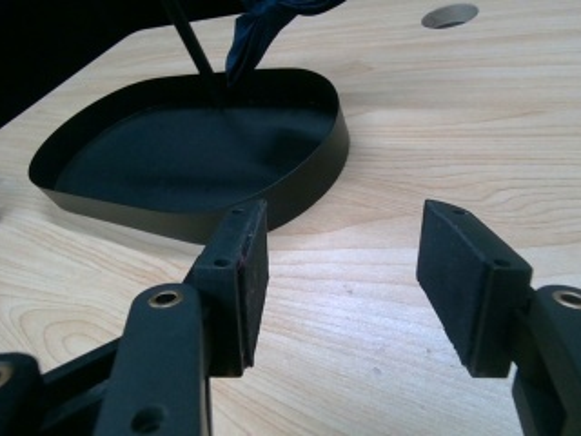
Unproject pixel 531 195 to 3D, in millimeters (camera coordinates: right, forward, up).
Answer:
(122, 192, 11)

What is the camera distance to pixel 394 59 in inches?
13.05

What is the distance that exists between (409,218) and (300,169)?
0.065 m

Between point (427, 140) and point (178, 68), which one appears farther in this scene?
point (178, 68)

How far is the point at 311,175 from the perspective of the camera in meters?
0.227

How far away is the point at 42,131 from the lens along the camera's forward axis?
49.3cm

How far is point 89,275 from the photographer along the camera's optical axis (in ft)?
0.879

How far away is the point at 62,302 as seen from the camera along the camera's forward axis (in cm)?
25.8

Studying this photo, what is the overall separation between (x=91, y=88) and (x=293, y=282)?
484mm

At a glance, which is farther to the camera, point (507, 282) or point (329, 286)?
point (329, 286)

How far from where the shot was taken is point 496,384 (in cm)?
14.2

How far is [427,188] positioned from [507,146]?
53mm

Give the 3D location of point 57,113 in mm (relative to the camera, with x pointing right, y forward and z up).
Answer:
(-298, 520, 134)

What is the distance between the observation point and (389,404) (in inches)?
5.92

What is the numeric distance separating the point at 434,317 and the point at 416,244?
41 mm

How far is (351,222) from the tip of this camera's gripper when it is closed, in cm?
11.1

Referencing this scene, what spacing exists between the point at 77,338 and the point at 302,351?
5.42 inches

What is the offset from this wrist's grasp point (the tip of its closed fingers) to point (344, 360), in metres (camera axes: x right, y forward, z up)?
(0.008, 0.057, -0.055)

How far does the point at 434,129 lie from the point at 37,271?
0.962 ft

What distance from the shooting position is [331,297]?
19.2cm

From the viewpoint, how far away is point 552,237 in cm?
17.3

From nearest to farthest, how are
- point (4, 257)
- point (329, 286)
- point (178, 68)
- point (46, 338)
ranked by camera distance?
point (329, 286)
point (46, 338)
point (4, 257)
point (178, 68)

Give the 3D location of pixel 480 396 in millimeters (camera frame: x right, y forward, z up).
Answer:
(70, 141, -66)

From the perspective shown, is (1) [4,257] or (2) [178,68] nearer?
(1) [4,257]

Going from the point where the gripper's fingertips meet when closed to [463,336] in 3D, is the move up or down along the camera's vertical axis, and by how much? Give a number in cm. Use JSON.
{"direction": "down", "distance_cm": 1.8}

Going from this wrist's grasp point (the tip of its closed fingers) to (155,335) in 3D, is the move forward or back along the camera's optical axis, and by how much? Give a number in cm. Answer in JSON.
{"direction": "back", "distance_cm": 5.0}

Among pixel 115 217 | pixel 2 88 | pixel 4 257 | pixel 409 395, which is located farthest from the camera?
pixel 2 88
